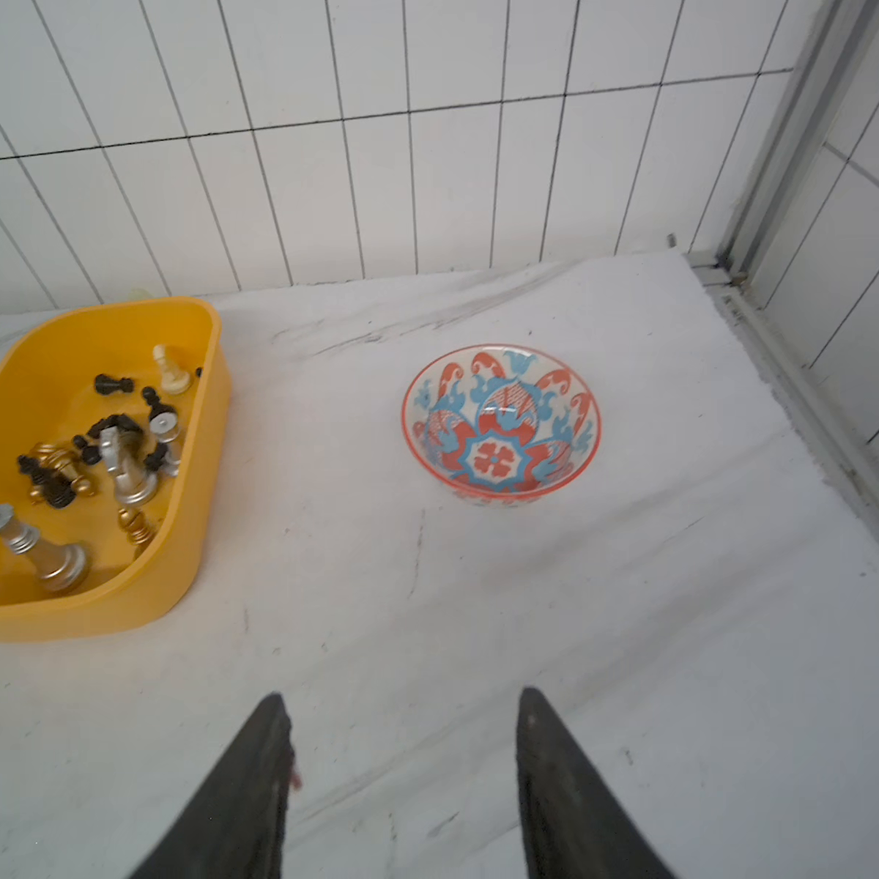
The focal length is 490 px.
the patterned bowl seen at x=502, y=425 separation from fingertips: 27.9 centimetres
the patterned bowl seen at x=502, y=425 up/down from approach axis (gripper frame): 6.3 centimetres down
